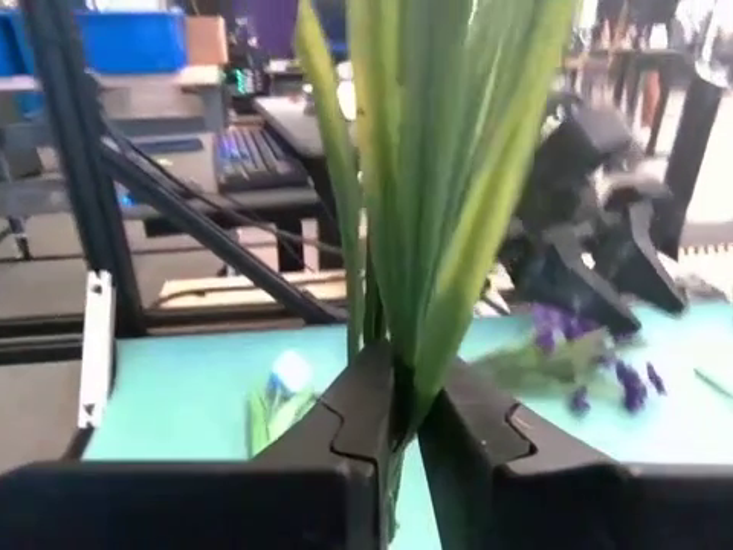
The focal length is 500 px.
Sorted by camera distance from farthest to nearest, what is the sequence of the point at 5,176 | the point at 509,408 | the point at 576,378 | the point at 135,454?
the point at 5,176
the point at 576,378
the point at 135,454
the point at 509,408

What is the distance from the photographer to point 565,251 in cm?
32.9

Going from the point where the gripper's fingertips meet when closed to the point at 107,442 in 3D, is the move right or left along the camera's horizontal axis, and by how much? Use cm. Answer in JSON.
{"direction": "left", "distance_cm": 24.1}

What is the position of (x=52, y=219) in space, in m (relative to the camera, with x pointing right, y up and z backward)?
(-1.999, 0.355, -3.080)

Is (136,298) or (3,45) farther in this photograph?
(3,45)

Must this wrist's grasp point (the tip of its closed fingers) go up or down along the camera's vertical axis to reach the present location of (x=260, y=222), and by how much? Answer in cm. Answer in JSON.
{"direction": "up", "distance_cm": 10.3}

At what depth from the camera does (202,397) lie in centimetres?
48.5

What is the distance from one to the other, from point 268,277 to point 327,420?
477 millimetres

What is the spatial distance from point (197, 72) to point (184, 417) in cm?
204.4

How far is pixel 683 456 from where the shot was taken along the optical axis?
434mm

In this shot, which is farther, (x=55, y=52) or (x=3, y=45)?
(x=3, y=45)

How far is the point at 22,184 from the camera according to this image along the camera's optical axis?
103.49 inches

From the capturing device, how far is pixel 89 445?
0.43 metres

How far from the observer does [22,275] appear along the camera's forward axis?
249.9 centimetres

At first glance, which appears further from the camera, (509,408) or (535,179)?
(535,179)

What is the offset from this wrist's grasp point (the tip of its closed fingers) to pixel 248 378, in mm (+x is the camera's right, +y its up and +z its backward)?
(-131, -88, -400)

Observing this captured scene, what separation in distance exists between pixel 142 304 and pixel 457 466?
1.753 ft

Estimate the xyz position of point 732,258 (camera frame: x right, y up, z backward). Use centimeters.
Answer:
(214.4, 9.4, -290.6)

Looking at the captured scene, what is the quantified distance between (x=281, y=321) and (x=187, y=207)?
17.6 cm

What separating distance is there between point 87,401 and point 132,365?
0.06 metres

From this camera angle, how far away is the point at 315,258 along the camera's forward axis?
2.526 feet

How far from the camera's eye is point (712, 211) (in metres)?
3.18

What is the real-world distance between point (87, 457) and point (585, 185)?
18.05 inches

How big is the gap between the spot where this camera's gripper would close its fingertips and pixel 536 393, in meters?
0.44

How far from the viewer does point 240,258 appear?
51.8 centimetres

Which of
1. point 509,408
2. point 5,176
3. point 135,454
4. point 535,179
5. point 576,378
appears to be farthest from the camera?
point 5,176

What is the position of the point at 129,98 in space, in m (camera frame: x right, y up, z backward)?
(-1.033, 0.767, -2.112)
